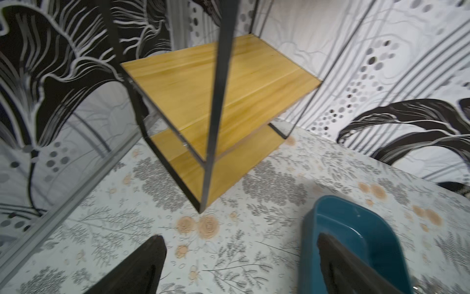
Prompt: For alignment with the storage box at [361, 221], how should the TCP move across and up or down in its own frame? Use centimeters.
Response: right: 24.2 centimeters and down: 17.7 centimeters

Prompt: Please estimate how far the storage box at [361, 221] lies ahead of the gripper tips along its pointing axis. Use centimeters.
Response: 16.5 centimeters

